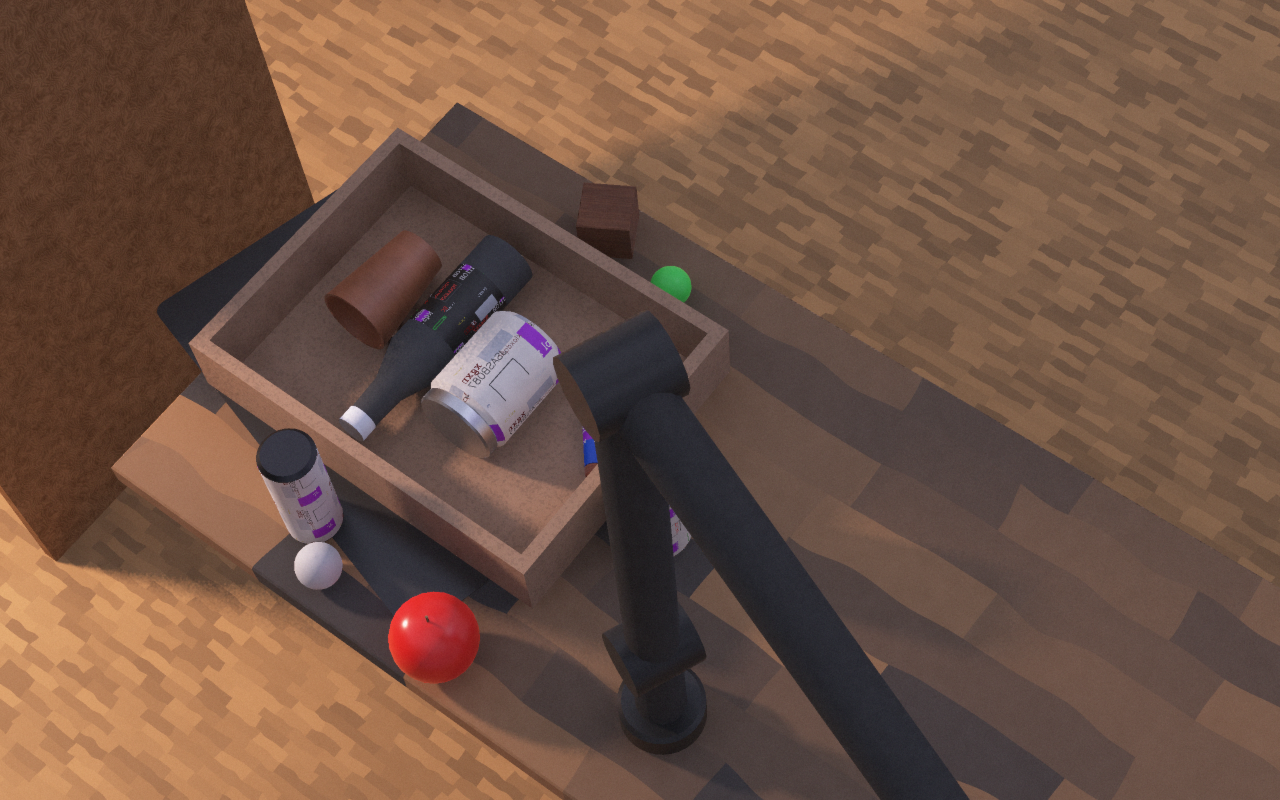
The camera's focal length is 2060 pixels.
[request] Is the surface at column 562, row 157 in front of the bottle at column 440, row 330, as seen from the camera?
[reply] no
[request] Compute the depth of the ball at column 318, row 565 in camera coordinates. I need it in feet. Use a full sentence.
[reply] The distance between the camera and the ball at column 318, row 565 comes out to 6.0 ft.
[request] Estimate the distance from the camera to the surface at column 175, row 663. I need it in feet. Use a full sentence.
[reply] From the viewpoint of this photo, the surface at column 175, row 663 is 8.2 ft away.
[request] From this vantage point, how far off is the cup at column 384, row 289? I need it in feet. Use a full sentence.
[reply] In this image, the depth of the cup at column 384, row 289 is roughly 6.3 ft.
[request] ok so the surface at column 299, row 258 and the surface at column 111, row 405, which one is further away from the camera in this shot
Use a full sentence.
[reply] Of the surface at column 299, row 258 and the surface at column 111, row 405, the more remote from the camera is the surface at column 111, row 405.
[request] How far is the surface at column 556, row 541 from where the picture was taken? I need it in feet. Use a full sentence.
[reply] In camera coordinates, the surface at column 556, row 541 has a depth of 5.9 ft.
[request] So how far is the surface at column 347, row 201 from the cup at column 384, row 289? I need it in feet. Use a full sentence.
[reply] The distance separating the surface at column 347, row 201 and the cup at column 384, row 289 is roughly 0.4 ft.
[request] How far away from the viewer does the surface at column 34, row 672 sit? I need it in feet. Use a full sentence.
[reply] From the viewpoint of this photo, the surface at column 34, row 672 is 8.2 ft away.
